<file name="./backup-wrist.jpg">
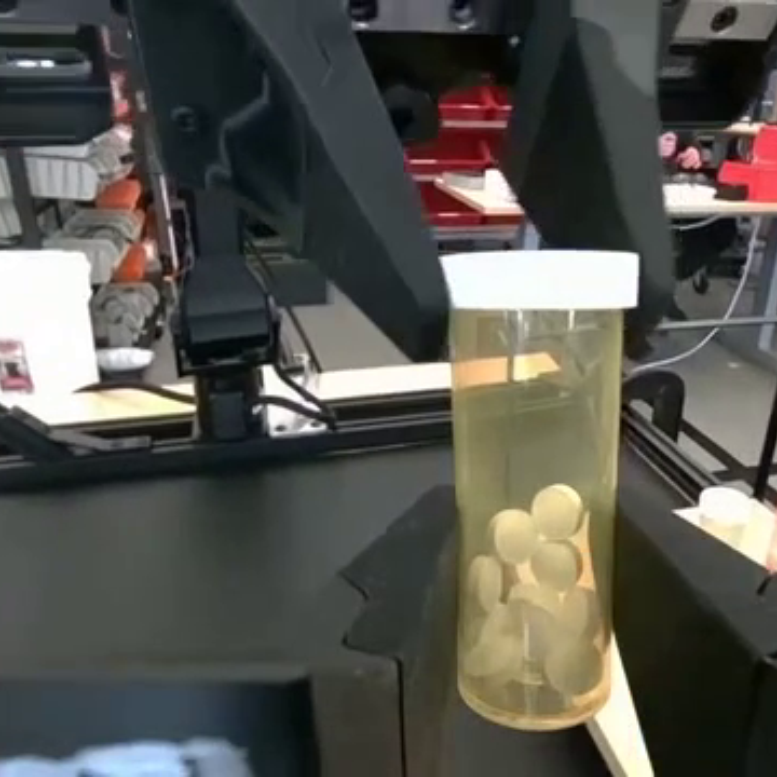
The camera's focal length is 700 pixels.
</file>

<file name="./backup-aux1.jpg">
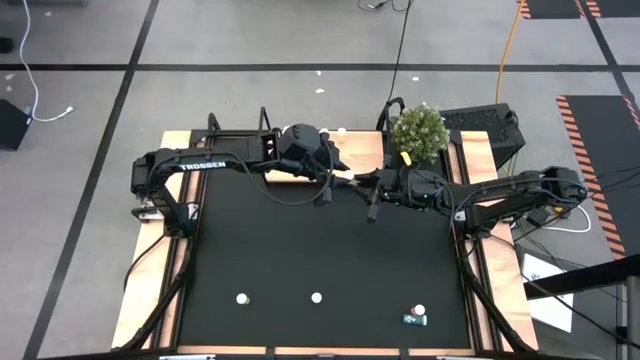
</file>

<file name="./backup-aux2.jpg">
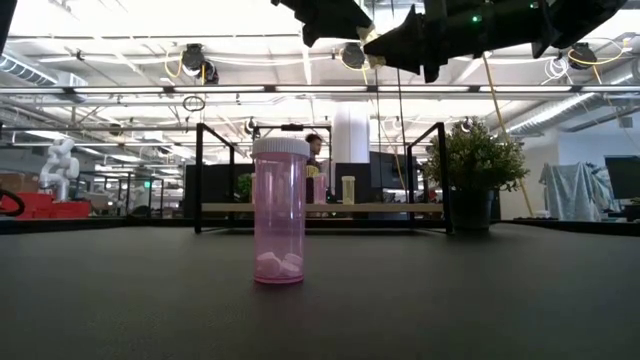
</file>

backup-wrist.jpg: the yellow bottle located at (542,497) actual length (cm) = 6.2
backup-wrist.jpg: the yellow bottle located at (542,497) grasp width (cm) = 2.1
